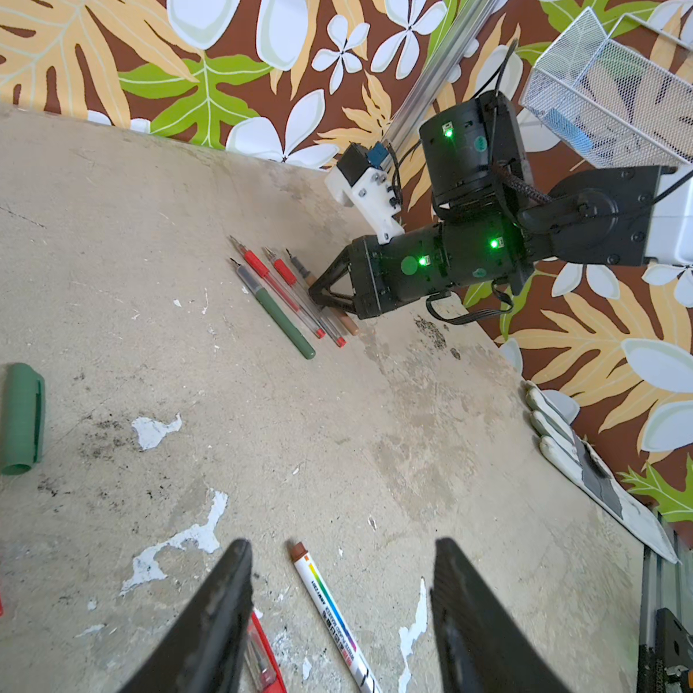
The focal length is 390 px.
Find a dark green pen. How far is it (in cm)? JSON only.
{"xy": [250, 282], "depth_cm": 37.7}
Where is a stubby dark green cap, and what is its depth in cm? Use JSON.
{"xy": [23, 398], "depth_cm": 20.7}
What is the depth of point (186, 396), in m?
0.272
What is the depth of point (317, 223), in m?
0.544
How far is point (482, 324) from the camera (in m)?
0.728
